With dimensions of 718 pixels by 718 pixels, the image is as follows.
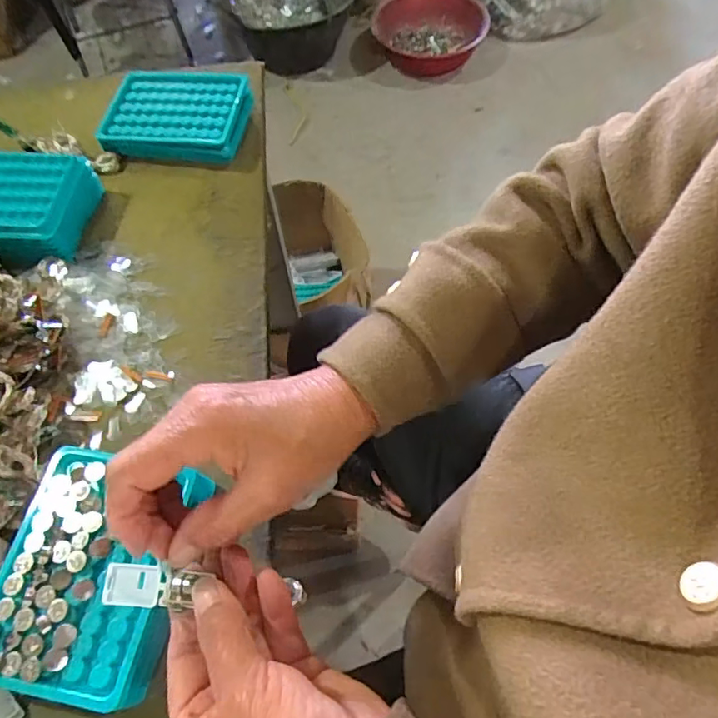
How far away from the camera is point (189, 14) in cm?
181.6

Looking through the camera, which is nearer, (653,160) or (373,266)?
(653,160)

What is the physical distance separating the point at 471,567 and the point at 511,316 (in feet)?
0.443

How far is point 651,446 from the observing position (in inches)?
7.35

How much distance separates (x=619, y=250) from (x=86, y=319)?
1.251 ft

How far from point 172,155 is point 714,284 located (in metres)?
0.465

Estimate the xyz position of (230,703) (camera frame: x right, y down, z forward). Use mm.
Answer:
(-53, 142, 221)

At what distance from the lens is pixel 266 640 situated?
26.7 centimetres

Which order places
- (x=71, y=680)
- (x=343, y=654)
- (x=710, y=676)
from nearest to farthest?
(x=710, y=676), (x=71, y=680), (x=343, y=654)

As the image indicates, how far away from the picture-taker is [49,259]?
438mm

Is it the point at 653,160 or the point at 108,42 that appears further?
the point at 108,42

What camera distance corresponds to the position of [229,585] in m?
0.268

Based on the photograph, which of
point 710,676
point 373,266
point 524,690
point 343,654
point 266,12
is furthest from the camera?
point 266,12

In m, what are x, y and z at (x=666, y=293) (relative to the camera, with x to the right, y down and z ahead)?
(0.105, -0.022, 0.184)

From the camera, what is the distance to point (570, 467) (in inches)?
8.58

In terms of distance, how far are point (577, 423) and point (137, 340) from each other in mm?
334

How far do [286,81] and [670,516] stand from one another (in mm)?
1770

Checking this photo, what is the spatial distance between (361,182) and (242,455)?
4.453ft

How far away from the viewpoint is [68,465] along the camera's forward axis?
335 mm

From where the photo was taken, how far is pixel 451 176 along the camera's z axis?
1.597 metres

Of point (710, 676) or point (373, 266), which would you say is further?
point (373, 266)

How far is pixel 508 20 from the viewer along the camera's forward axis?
1737mm

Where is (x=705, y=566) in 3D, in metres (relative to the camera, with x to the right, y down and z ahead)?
(0.111, 0.067, 0.172)
